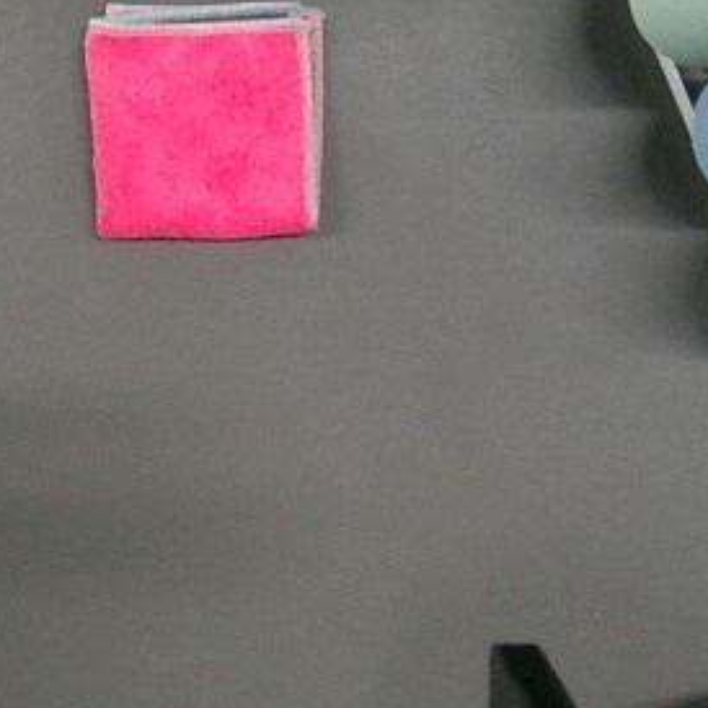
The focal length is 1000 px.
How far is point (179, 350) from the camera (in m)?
0.570
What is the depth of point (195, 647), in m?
0.603
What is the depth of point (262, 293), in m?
0.562
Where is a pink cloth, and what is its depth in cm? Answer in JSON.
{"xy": [202, 91], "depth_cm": 52.6}
